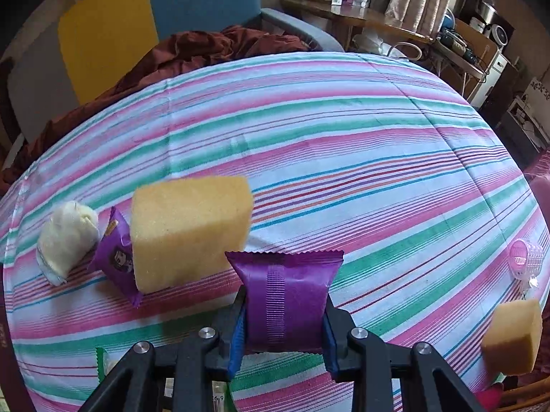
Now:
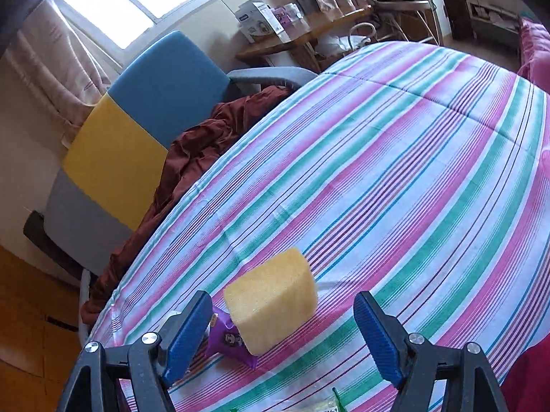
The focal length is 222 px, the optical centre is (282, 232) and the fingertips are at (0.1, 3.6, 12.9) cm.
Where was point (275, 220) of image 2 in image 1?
[229, 146]
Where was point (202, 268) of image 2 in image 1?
[126, 165]
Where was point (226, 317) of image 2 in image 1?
[125, 230]
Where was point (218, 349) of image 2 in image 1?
[102, 267]
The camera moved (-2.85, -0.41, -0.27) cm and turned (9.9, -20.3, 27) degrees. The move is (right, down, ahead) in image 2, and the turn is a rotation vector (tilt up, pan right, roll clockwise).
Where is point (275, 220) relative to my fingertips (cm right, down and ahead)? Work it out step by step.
Match in image 1: (229, 146)
Lens distortion: too large to triangulate
Depth by eye ≈ 25.1 cm
Right of the camera = (x − centre x) × depth ÷ focal length = (275 − 282) × 25.1 ÷ 222 = -0.8 cm
Down from the camera = (y − centre y) × depth ÷ focal length = (220 − 232) × 25.1 ÷ 222 = -1.4 cm
Offset = (right, down, depth) − fingertips = (-0.8, -1.4, 25.1) − (0.1, 3.6, 12.9) = (-0.9, -5.0, 12.2) cm
Would the fingertips close on that exact spot? no
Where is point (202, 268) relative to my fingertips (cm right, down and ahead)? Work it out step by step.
Match in image 1: (126, 165)
Lens distortion: too large to triangulate
Depth by eye ≈ 27.7 cm
Right of the camera ≈ -10.5 cm
Down from the camera ≈ 4.8 cm
Offset = (right, down, depth) − fingertips = (-10.5, 4.8, 27.7) − (0.1, 3.6, 12.9) = (-10.6, 1.2, 14.8) cm
Would the fingertips close on that exact spot? no
